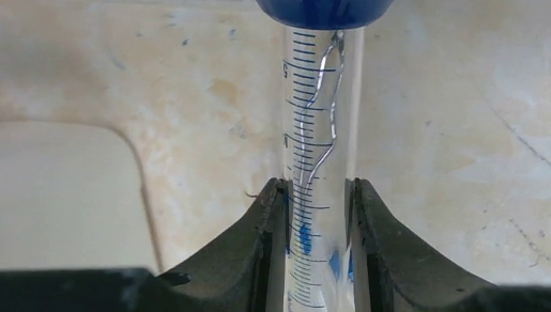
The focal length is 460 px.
**Question:** Next: the point at (233, 112) or the point at (238, 254), which is closer to the camera?
**Answer:** the point at (238, 254)

**Question:** What's the distance from my viewpoint to the point at (531, 27)? Roughly is fine.
**Answer:** approximately 19 centimetres

**Question:** Range to the point at (262, 196)? Roughly is fine.
**Answer:** approximately 12 centimetres

**Question:** Guess how far the point at (511, 170) is from the lens. Roughly is fine.
**Answer:** approximately 21 centimetres

**Question:** Which is the closer of the two, the point at (71, 287) or the point at (183, 24)?
**Answer:** the point at (71, 287)

